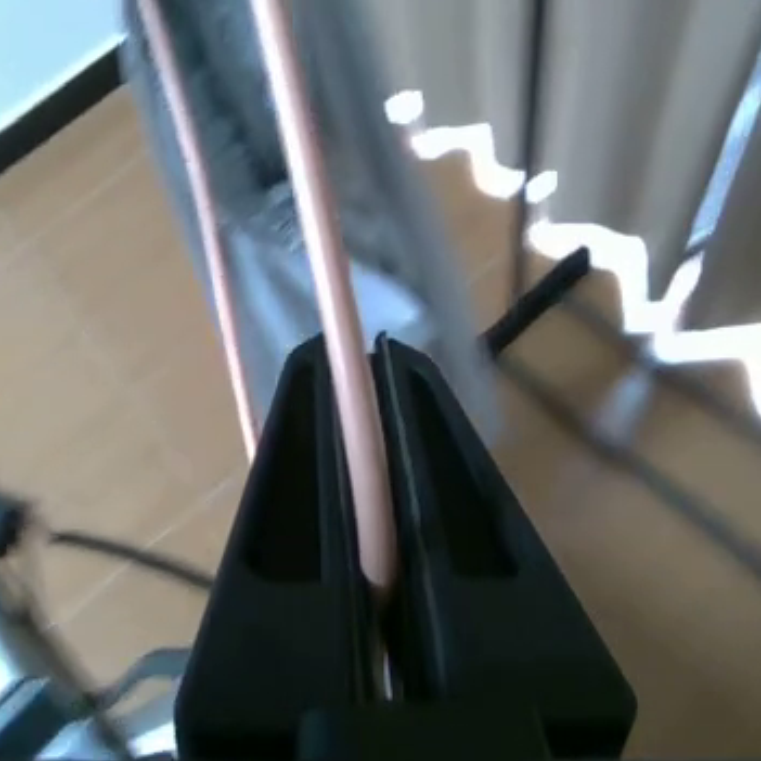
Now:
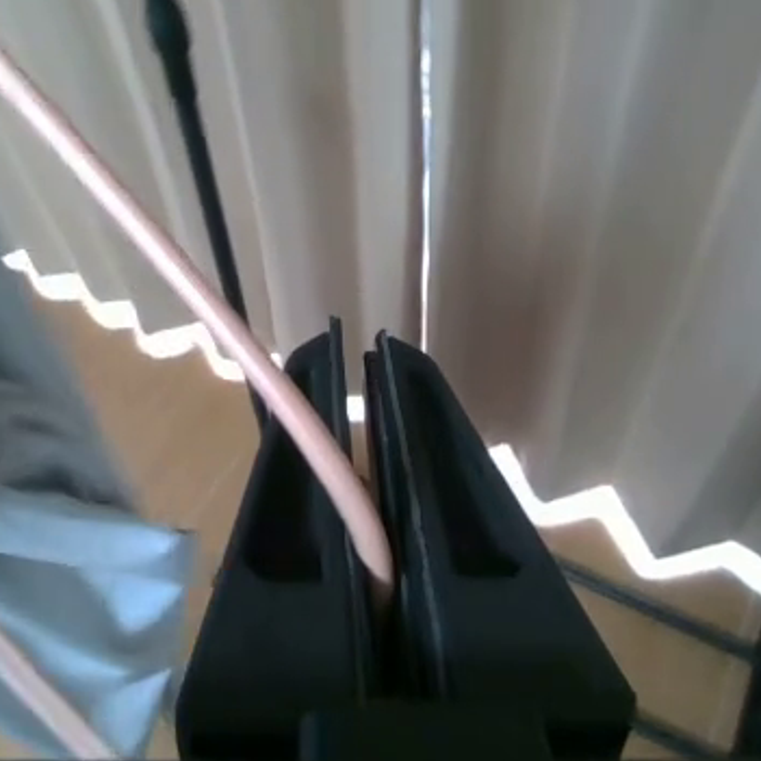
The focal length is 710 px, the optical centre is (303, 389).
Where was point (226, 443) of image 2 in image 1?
[468, 265]
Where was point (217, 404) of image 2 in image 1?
[467, 225]
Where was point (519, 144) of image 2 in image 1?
out of view
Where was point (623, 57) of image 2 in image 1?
out of view
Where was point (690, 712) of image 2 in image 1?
out of view
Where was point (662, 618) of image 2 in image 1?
out of view
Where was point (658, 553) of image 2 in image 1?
out of view
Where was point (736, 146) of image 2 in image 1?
out of view
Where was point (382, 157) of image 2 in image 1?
out of view
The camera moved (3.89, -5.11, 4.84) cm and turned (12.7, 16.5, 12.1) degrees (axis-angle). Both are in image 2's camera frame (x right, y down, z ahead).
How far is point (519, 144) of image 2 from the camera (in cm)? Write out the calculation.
In image 1: out of view, so can't triangulate
Depth ≈ 70.2 cm
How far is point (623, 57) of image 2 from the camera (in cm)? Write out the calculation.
In image 1: out of view, so can't triangulate
Depth ≈ 60.1 cm
